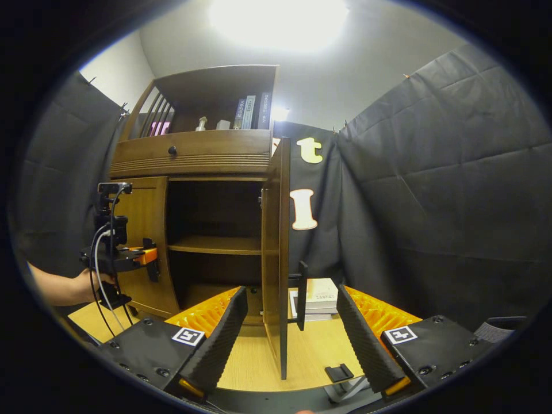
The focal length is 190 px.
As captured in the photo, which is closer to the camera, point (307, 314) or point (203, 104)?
point (307, 314)

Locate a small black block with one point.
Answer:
(338,372)

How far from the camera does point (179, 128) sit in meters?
0.79

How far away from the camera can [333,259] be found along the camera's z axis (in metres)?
1.11

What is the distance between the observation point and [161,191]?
1.567 feet

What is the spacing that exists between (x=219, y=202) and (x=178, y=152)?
0.35 metres

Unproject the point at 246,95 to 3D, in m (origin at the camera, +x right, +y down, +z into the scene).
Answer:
(-0.151, -0.600, 0.726)

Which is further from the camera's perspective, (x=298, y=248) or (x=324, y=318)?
(x=298, y=248)

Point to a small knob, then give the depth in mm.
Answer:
[173, 150], 481 mm

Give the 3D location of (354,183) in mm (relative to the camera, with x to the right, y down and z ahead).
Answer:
(545, -193, 1199)

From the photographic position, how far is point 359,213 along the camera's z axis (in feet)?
3.51

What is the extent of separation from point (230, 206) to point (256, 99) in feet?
1.86

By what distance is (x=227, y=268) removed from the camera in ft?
2.56

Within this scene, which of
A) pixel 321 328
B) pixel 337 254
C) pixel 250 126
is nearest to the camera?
pixel 321 328

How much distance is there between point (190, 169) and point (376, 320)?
554mm

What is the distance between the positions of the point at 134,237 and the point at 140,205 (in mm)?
114

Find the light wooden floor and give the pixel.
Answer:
(250, 356)

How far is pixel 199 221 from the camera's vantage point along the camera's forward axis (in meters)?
0.78

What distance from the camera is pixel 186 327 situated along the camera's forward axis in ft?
0.24

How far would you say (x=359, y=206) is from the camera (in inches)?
42.92
